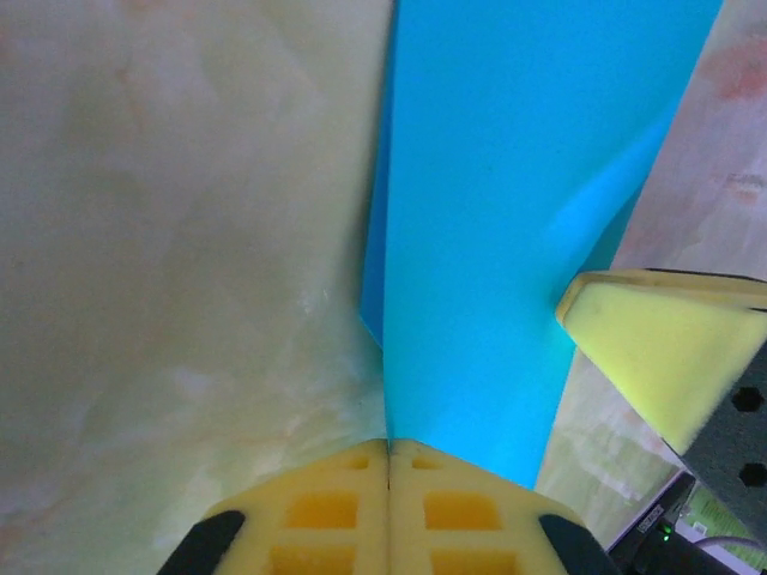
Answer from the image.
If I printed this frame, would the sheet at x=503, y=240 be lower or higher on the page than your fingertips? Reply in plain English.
In the frame, the sheet at x=503, y=240 appears higher than the fingertips.

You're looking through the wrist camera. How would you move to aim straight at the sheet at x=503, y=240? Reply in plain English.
Needs 24 millimetres right and 32 millimetres up to point at the sheet at x=503, y=240.

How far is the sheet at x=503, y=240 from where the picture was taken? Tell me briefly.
101 millimetres, roughly.

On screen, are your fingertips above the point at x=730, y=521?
Yes.

